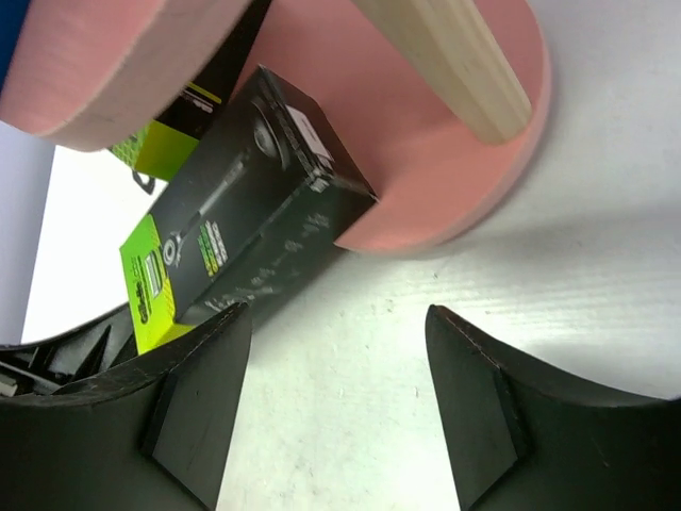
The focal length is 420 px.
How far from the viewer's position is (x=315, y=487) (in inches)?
10.59

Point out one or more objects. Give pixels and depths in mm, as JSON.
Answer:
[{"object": "pale wooden post", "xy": [447, 52], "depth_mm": 147}]

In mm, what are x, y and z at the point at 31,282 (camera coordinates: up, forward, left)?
(-50, 719, 533)

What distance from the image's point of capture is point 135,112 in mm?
109

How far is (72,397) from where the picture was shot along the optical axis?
0.065 metres

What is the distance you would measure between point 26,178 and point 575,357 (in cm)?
87.2

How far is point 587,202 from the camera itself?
0.664 ft

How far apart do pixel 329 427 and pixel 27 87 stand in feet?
0.774

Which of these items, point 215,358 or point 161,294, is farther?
point 161,294

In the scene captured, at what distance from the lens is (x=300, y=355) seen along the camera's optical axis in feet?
0.978

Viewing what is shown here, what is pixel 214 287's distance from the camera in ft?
0.816

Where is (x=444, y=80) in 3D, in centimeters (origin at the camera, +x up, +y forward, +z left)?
(6.7, 16.0, -4.1)

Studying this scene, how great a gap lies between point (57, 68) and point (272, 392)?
24.5 cm

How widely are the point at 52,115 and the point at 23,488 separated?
0.105m

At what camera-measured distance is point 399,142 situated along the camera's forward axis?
24.3 cm

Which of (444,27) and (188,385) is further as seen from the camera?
(444,27)

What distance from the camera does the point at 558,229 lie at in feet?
0.685

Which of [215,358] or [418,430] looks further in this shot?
[418,430]
